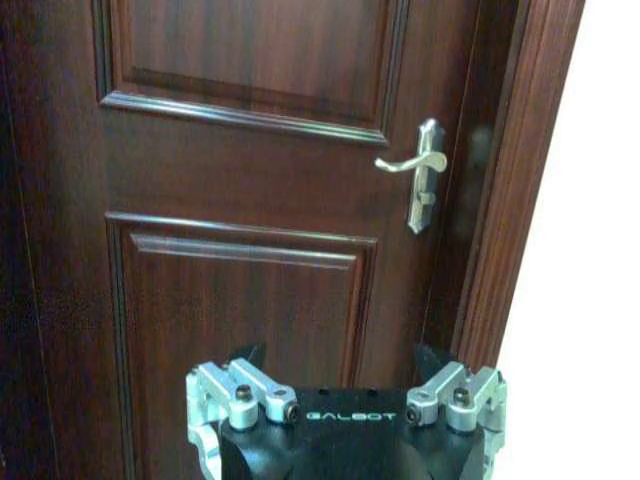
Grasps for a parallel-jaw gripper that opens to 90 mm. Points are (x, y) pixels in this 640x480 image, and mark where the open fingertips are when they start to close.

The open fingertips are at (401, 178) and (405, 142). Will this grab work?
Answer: Yes

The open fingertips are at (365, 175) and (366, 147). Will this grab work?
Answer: No

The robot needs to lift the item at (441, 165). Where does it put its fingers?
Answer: [[404, 173], [405, 146]]

